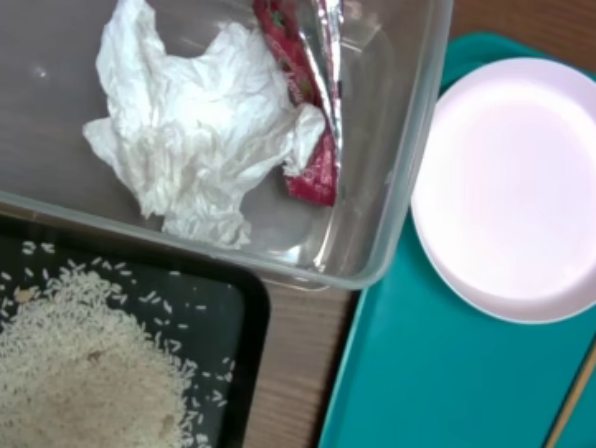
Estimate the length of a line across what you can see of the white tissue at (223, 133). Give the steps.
True size ≈ 12.5 cm
Edge pixels: (107, 104), (309, 155)
Apparent size = √((309 - 107)² + (155 - 104)²) = 208 px
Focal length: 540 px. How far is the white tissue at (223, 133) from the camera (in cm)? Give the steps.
Depth = focal length · true size / apparent size = 540 · 12.5 / 208 = 32.5 cm
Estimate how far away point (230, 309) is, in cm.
36.2
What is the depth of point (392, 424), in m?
0.382
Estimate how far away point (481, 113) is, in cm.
38.7
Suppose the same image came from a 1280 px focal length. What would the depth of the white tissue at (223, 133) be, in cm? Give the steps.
Depth = focal length · true size / apparent size = 1280 · 12.5 / 208 = 76.9 cm
